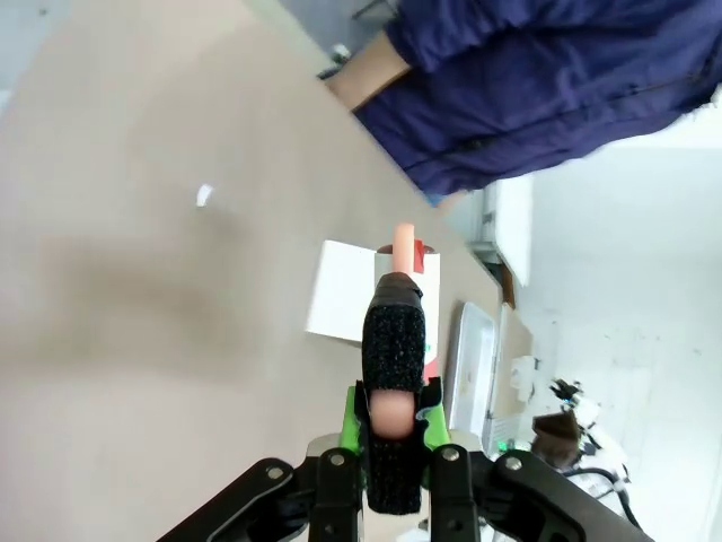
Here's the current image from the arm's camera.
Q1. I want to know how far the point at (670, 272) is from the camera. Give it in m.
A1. 2.903

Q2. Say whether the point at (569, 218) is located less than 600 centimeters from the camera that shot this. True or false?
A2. true

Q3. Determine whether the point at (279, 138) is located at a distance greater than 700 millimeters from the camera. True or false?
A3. false

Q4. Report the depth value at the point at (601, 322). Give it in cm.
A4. 319.3

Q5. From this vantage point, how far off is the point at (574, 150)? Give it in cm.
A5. 59.7

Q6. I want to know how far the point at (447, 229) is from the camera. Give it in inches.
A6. 30.4

